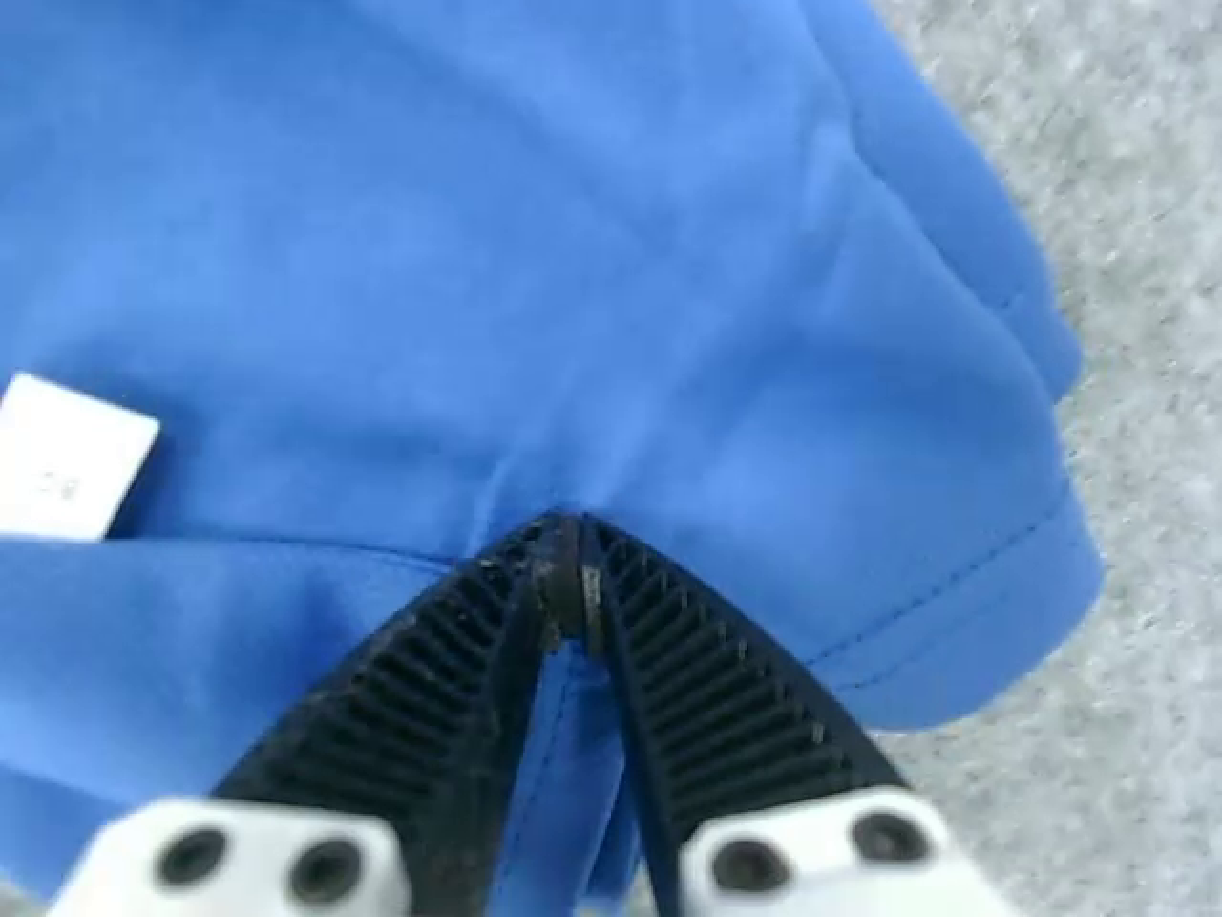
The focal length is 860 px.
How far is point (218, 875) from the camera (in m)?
0.072
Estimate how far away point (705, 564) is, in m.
0.143
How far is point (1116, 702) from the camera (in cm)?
18.0
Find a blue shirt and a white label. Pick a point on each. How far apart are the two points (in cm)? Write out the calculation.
Blue shirt: at (575, 251), depth: about 12.9 cm
White label: at (67, 461), depth: about 12.2 cm
Difference across the image: about 7.7 cm
Depth difference = 12.9 - 12.2 = 0.7 cm
Straight-line distance = sqrt(difference across the image^2 + depth difference^2) = sqrt(7.7^2 + 0.7^2) = 7.7 cm
